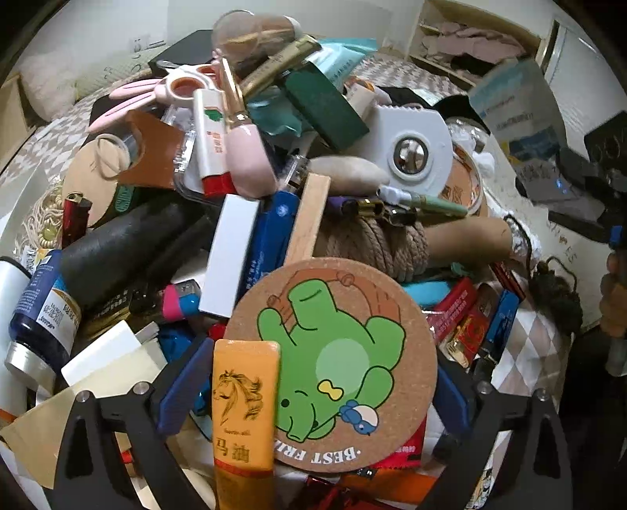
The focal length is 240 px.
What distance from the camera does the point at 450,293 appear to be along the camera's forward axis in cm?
16.8

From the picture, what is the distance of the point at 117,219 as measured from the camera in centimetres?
11.6

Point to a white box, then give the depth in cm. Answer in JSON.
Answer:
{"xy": [229, 255], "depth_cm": 12.1}

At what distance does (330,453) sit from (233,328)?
0.071m

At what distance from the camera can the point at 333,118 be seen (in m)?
0.141

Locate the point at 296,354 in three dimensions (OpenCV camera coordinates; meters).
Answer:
(-0.006, 0.035, 0.094)

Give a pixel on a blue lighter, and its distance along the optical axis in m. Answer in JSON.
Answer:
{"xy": [270, 239], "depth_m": 0.129}

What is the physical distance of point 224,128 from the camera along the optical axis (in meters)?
0.127

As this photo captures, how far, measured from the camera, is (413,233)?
0.156 meters

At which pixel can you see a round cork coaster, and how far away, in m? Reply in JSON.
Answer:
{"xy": [337, 353], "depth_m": 0.091}

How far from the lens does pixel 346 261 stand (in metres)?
0.096

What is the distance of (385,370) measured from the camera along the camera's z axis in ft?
0.275

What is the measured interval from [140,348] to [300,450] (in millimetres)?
89

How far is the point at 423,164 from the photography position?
0.169 m

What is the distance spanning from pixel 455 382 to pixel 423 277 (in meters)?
0.115

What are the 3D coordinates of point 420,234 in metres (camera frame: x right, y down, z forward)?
(0.078, -0.024, 0.158)

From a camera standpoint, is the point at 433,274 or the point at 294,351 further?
the point at 433,274

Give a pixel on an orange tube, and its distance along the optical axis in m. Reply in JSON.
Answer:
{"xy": [245, 416], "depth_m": 0.087}

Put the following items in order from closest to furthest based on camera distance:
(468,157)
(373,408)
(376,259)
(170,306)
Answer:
(373,408) < (170,306) < (376,259) < (468,157)
